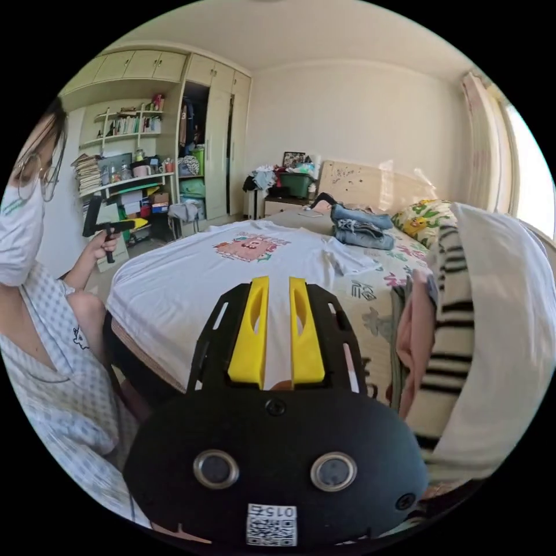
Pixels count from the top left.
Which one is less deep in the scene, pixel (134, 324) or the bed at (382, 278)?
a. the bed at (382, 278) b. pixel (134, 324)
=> b
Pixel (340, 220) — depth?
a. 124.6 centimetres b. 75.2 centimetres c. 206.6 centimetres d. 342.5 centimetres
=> b
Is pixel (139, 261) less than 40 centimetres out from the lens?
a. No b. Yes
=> a
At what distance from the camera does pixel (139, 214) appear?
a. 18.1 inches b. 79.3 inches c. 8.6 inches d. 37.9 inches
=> b
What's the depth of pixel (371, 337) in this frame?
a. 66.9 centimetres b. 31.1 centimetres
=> b
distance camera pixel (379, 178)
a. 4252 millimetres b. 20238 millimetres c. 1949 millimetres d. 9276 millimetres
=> c
